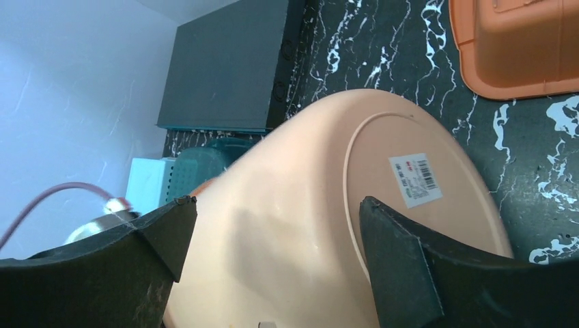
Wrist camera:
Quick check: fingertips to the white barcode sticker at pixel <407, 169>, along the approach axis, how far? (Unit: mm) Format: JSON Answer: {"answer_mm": 39}
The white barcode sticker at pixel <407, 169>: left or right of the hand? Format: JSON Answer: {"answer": "right"}
